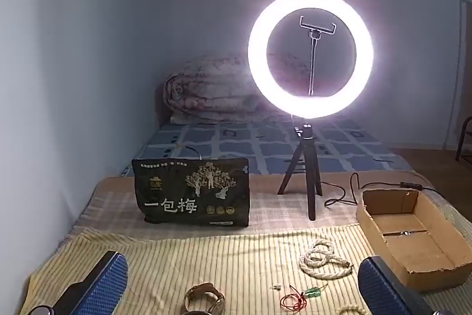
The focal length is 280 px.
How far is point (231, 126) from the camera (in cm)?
127.3
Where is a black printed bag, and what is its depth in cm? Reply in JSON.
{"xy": [174, 189], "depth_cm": 55.7}
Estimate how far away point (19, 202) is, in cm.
38.3
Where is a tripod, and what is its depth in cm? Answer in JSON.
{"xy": [305, 149], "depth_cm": 59.5}
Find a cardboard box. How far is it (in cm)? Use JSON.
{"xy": [409, 233], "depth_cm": 51.4}
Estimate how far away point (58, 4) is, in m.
0.433
